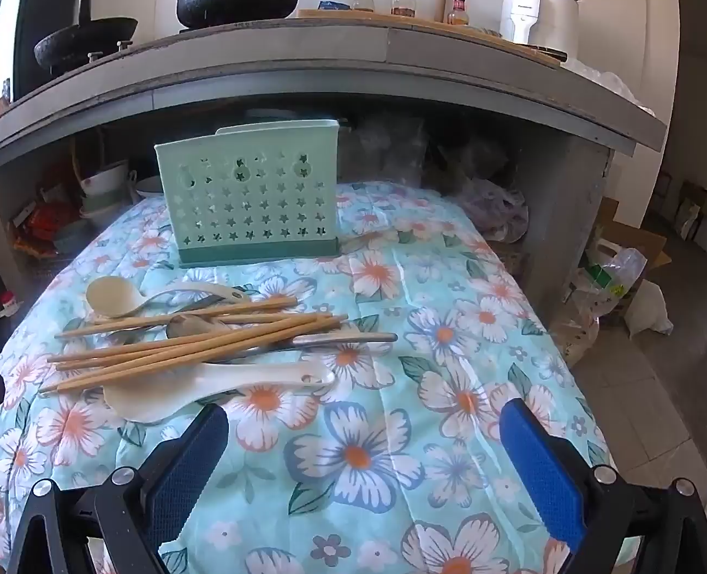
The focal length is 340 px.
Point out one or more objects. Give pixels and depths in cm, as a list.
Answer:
- floral cloth [365, 460]: 17.4 cm

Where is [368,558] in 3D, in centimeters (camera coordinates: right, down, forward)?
(0.6, 12.8, 12.1)

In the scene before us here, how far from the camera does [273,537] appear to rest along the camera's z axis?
12.6cm

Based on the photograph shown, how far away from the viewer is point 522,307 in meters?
0.32

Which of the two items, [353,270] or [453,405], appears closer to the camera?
[453,405]

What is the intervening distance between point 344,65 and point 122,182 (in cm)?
67.5

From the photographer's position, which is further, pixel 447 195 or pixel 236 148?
pixel 447 195

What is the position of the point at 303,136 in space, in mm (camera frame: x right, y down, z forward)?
(-47, -140, 288)

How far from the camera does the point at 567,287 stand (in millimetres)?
709

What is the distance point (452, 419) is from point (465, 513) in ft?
0.23

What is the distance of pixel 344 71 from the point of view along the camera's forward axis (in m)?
0.43

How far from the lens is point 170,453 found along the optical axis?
7.0 cm

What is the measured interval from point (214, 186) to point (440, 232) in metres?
0.28

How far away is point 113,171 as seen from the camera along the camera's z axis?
677 millimetres

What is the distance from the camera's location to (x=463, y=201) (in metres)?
0.71

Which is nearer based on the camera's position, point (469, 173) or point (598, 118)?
point (598, 118)

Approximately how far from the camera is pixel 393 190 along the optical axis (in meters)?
0.55

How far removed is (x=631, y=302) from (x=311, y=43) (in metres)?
1.45
